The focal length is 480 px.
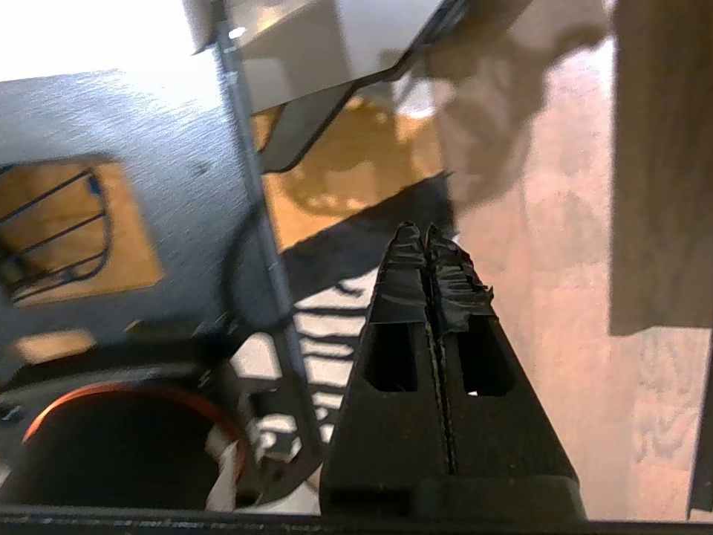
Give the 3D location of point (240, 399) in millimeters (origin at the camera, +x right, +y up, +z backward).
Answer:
(-51, -58, -213)

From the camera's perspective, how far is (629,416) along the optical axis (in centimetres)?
64.7

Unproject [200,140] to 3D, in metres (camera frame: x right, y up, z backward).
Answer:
(-0.053, 0.043, -0.166)

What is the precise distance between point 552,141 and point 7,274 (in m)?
0.490

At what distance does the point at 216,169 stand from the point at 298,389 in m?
0.107

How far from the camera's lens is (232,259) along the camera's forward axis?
18.8 cm

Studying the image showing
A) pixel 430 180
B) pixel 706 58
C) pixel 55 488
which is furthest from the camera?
pixel 430 180

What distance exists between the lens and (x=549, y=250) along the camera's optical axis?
0.571 m

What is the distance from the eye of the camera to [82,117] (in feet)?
0.530

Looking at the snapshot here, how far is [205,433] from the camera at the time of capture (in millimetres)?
191

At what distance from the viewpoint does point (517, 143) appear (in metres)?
0.524

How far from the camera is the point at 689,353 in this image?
0.568m

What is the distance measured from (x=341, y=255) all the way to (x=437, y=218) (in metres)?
0.158

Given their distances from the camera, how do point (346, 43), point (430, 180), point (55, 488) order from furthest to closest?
point (430, 180)
point (346, 43)
point (55, 488)

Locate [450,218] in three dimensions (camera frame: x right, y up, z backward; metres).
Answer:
(0.118, 0.062, -0.601)

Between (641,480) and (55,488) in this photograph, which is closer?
(55,488)

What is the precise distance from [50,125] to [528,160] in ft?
1.556

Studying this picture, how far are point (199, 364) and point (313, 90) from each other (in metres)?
0.220

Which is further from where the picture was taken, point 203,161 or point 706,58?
point 706,58

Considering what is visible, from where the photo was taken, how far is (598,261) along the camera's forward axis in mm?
555

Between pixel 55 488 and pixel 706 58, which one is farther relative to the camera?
pixel 706 58

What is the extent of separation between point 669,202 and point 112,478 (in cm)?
54.8

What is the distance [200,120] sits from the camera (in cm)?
16.2
